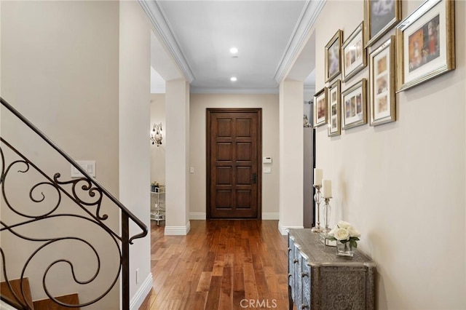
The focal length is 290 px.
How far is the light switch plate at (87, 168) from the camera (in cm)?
212.5
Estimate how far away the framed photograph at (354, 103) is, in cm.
195.2
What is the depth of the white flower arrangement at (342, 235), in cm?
169.1
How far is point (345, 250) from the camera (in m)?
1.75
